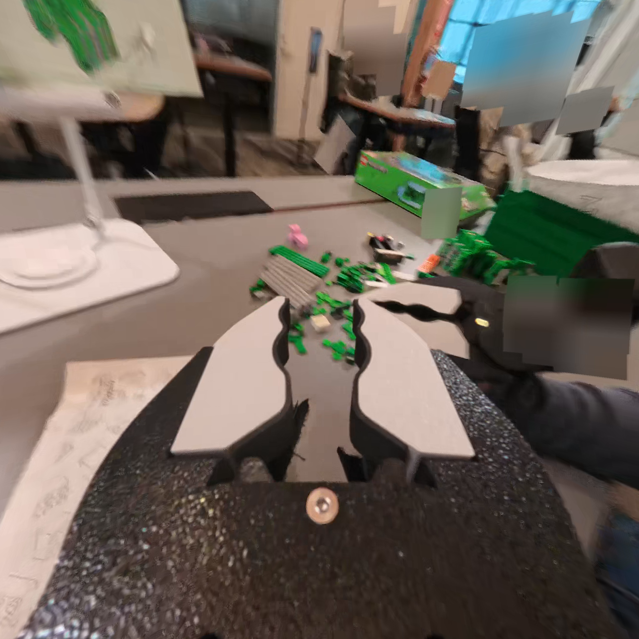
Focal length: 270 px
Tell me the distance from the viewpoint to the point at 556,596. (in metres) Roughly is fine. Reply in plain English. The point at 556,596 sits about 0.04m away.
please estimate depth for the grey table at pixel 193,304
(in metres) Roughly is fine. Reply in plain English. Its depth is about 0.31m.
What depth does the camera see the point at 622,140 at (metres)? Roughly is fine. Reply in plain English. Somewhere near 4.42m.
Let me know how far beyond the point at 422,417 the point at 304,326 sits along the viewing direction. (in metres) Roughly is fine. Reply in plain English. The point at 304,326 is farther by 0.25m.
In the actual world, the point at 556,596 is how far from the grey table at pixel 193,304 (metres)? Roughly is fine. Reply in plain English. It's about 0.33m.
